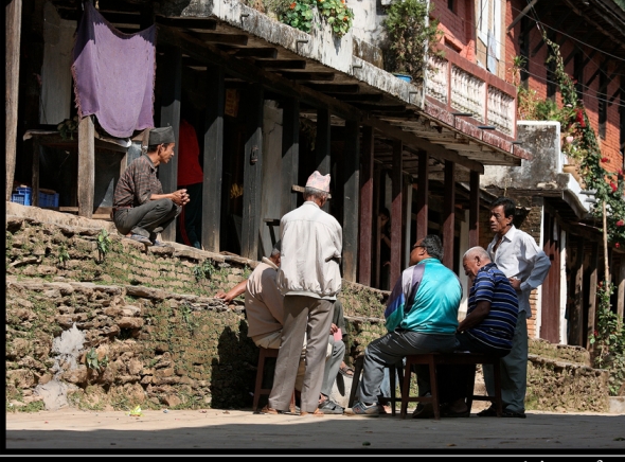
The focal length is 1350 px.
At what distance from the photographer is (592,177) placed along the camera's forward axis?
3018 cm

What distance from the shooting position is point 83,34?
13770 mm

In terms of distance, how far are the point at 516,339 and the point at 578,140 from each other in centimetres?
1918

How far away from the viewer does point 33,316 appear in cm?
1058

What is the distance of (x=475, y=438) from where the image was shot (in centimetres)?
877

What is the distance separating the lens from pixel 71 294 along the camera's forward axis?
1104 cm

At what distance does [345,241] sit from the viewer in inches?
795

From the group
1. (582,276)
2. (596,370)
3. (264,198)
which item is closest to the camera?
(264,198)

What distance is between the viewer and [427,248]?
11.8m

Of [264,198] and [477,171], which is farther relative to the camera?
[477,171]

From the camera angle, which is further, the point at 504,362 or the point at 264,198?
the point at 264,198

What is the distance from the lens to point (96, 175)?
48.4 ft

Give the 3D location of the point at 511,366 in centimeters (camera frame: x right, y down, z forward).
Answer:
(176, 119, 1195)

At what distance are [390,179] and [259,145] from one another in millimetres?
8345

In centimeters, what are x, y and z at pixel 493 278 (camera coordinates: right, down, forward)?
(154, 40, 1154)

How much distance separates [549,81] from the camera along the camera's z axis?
3299 cm

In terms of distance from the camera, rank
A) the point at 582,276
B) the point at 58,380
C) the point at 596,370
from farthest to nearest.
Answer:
the point at 582,276 > the point at 596,370 > the point at 58,380

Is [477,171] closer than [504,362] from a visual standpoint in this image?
No

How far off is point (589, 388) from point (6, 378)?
1520 cm

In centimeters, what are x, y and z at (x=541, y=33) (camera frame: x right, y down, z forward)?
(551, -474, 3236)

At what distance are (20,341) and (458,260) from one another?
18858 mm

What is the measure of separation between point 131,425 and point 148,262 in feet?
14.1

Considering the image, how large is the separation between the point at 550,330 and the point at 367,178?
958 centimetres
